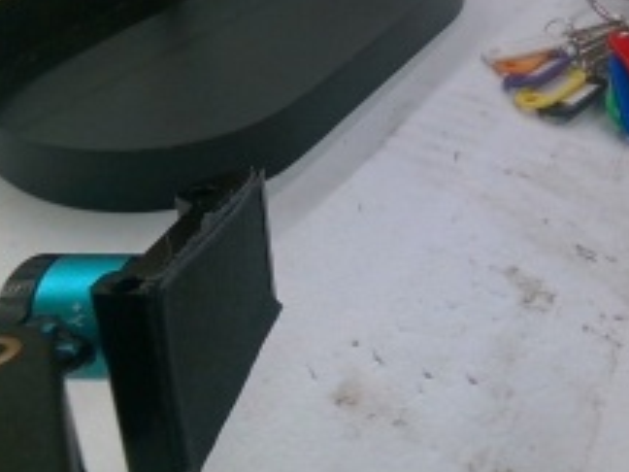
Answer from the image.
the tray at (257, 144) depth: 0.248 meters
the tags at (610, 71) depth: 0.288 meters
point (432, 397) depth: 0.192 meters
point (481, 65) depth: 0.321 meters
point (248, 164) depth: 0.251 meters
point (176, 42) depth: 0.334 meters
